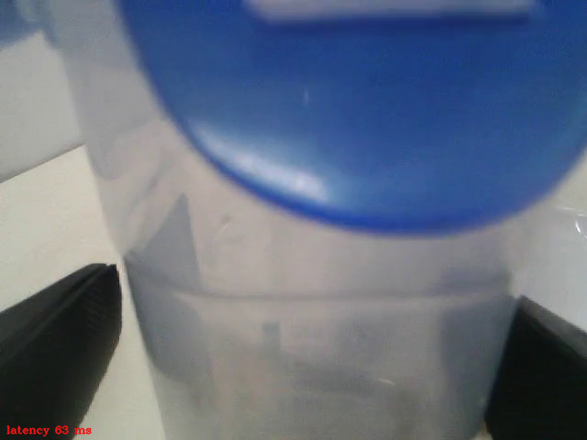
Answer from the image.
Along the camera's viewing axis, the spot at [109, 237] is 314 mm out.
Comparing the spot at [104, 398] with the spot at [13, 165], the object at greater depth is the spot at [13, 165].
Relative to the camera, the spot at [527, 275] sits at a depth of 261 mm.
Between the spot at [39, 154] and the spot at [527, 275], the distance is 438 mm.
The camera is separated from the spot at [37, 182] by 399 mm.
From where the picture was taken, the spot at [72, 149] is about 483 mm away.
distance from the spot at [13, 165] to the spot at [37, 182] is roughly 50 mm
